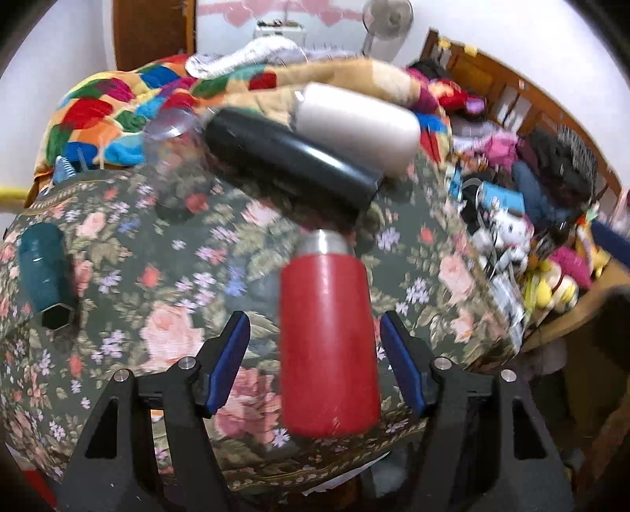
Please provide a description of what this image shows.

A two-jawed gripper is positioned before a cloth-covered surface holding several bottle-like containers, with a colourful blanket behind them and a pile of clothes and soft toys to the right.

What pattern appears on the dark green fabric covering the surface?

The fabric bears a floral pattern with pink flowers, smaller pale blossoms and leaves.

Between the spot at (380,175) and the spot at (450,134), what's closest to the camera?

the spot at (380,175)

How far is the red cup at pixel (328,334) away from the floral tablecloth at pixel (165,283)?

approximately 0.145 meters

